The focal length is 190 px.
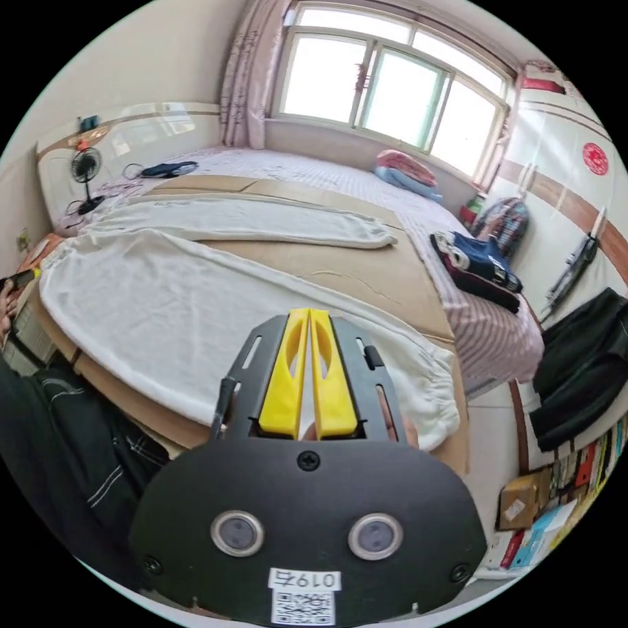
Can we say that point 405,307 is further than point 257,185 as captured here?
No

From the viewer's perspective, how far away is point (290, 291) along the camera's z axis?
16.47 inches

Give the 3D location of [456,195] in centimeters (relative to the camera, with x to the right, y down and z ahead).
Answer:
(240.0, -196.0, 232.6)

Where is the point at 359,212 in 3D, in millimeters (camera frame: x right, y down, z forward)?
(229, -507, 875)

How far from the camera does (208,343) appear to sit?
12.26 inches

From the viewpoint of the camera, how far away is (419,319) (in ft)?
1.529

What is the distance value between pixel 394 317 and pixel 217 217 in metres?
0.665

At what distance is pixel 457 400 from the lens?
0.344 m

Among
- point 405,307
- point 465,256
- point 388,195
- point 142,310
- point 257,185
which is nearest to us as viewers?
point 142,310

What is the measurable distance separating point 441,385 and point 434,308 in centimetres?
26.1

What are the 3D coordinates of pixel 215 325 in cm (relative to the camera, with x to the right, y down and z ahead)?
(-18.6, 2.2, 33.7)

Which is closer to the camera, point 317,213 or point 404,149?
point 317,213

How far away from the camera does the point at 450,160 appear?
2.173 meters

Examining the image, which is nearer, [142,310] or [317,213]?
[142,310]

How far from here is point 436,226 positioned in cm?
118.1

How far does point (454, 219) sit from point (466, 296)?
173.7 centimetres

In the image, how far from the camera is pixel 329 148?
7.307 feet

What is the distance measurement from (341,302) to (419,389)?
245 millimetres

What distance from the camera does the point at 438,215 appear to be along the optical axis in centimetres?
149.8

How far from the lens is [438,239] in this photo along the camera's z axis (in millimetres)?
823

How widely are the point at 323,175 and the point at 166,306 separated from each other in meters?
1.782

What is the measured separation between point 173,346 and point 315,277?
1.179ft

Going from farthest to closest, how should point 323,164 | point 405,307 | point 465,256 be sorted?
point 323,164, point 465,256, point 405,307
